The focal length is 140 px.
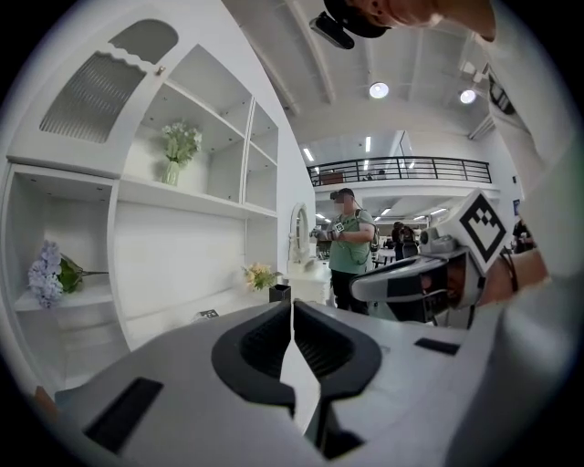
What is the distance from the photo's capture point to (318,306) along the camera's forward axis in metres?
0.094

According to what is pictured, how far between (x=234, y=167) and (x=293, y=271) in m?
1.201

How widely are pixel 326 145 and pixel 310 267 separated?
4407 millimetres

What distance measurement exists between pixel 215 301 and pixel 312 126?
376.8cm

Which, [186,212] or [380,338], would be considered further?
[186,212]

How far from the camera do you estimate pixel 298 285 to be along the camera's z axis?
4.270ft

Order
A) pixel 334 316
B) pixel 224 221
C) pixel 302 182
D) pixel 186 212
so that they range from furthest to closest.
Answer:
pixel 302 182 > pixel 224 221 > pixel 186 212 > pixel 334 316

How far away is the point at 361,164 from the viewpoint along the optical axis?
4.012 metres

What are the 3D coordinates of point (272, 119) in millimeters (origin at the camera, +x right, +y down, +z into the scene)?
(-122, -739, 728)

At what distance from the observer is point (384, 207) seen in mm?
4556

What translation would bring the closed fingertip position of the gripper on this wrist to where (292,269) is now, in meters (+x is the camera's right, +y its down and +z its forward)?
(0.003, 0.340, 1.387)

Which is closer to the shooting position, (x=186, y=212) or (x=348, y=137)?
(x=186, y=212)

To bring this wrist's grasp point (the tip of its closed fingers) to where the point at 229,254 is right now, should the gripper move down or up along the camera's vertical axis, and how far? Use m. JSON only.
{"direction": "down", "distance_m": 0.072}

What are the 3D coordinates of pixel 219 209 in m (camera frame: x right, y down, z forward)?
(-0.313, -0.108, 0.555)

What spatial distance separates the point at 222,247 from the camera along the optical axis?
2.410 feet

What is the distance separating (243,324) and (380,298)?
0.134 metres

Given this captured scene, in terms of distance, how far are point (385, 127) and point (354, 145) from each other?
5.832ft

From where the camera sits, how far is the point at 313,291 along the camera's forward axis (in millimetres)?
1237

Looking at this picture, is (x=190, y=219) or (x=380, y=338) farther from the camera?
(x=190, y=219)

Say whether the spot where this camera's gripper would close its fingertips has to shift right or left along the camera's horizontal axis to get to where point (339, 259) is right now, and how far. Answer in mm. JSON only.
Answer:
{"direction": "right", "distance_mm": 468}

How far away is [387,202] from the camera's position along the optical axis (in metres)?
4.107

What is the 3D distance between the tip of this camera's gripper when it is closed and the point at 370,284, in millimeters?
80

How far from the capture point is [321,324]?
71 mm

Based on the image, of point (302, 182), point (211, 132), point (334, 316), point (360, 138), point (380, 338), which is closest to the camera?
point (380, 338)

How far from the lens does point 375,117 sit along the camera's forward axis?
2140 mm

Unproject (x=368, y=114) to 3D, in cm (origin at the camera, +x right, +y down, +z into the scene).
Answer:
(161.3, -252.5, 213.2)

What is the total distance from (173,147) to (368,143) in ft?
16.960
